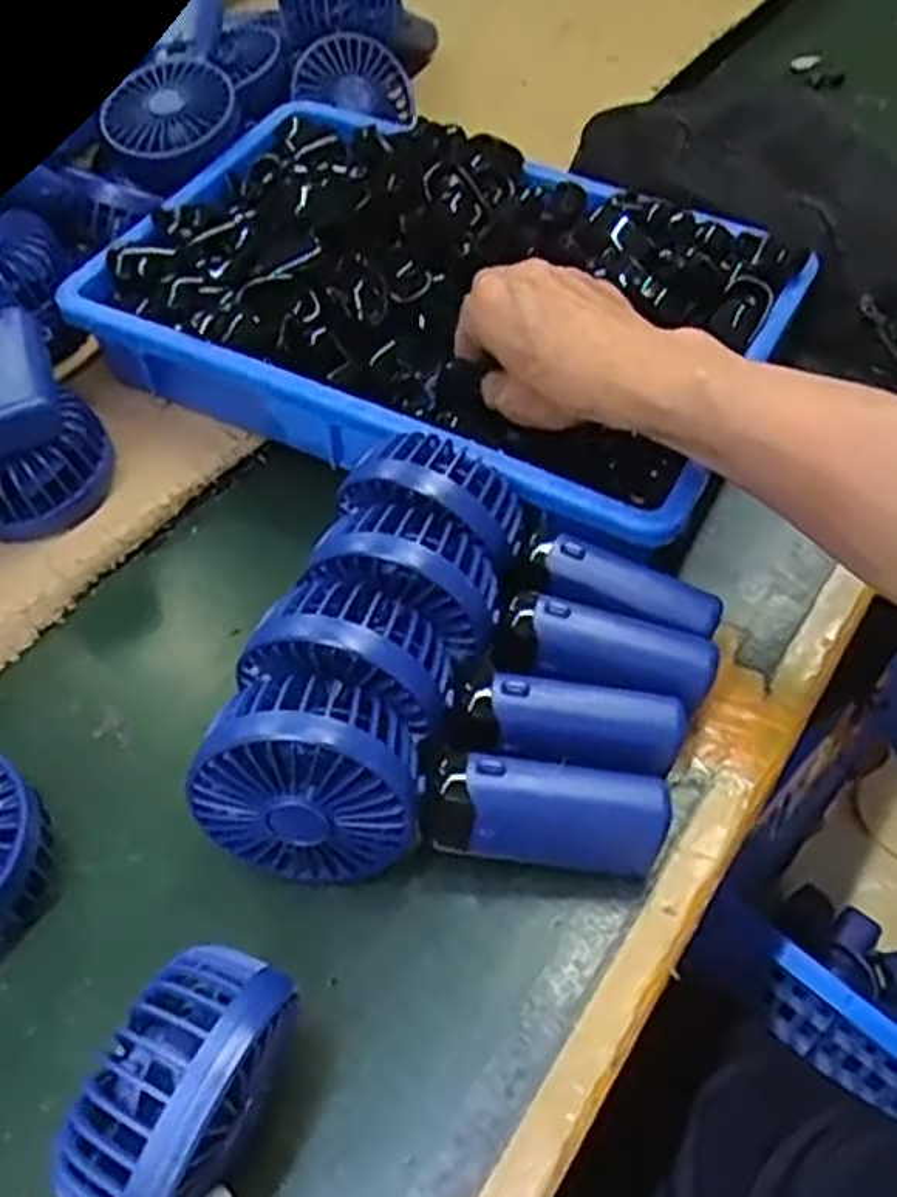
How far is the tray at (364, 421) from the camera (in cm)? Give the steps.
Opposite edges: (66, 278), (705, 489)
Actual size ≈ 38.6 cm
Size in the image = √((705 − 66)² + (489 − 278)²) = 673 px
Focal length ≈ 960 px
Distance = focal length × actual size ÷ size in the image = 960 × 38.6 ÷ 673 = 55.1 cm
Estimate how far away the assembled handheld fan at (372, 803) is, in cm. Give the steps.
Opposite edges: (202, 740), (648, 873)
Actual size ≈ 18.8 cm
Size in the image = √((648 − 202)² + (873 − 740)²) = 465 px
Distance = focal length × actual size ÷ size in the image = 960 × 18.8 ÷ 465 = 38.8 cm
